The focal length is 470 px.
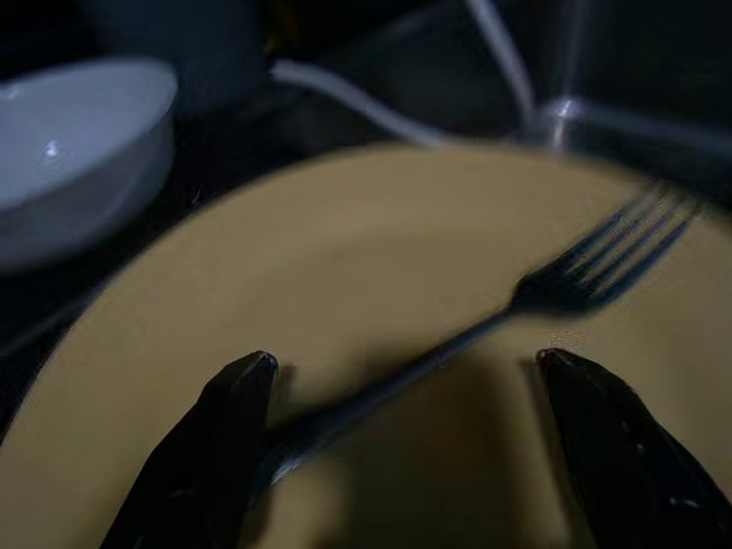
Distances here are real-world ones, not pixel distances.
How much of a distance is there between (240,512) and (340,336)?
0.061 m

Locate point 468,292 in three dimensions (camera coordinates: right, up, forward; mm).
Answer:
(29, -6, 140)

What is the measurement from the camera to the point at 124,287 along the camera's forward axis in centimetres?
14.8

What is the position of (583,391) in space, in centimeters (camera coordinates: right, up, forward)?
(4.1, -2.3, 8.8)

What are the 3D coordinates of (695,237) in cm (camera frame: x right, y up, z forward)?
(9.5, 1.0, 13.5)

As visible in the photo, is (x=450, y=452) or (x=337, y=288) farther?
(x=337, y=288)

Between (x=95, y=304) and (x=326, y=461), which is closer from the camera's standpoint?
(x=326, y=461)

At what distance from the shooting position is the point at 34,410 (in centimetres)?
12.0

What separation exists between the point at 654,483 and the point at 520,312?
6.5 cm

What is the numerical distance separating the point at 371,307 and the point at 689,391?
8.5 cm

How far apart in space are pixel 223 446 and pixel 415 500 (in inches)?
1.82

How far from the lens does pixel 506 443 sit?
0.107m

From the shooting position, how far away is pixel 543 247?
14.9 centimetres

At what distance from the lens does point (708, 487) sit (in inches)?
2.60

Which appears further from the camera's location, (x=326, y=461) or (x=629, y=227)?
(x=629, y=227)

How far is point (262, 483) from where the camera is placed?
106mm

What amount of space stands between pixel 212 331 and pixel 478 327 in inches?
3.19

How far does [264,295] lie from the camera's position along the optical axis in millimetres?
153

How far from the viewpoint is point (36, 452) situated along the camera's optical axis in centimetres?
11.3

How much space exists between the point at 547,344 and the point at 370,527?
63 mm

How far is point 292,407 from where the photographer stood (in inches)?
4.77
